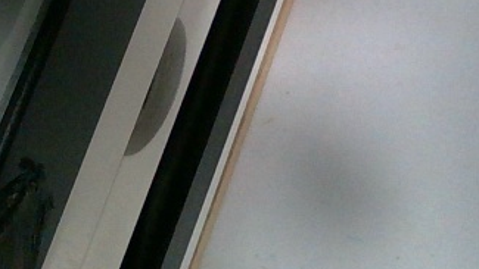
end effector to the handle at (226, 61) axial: 0.029 m
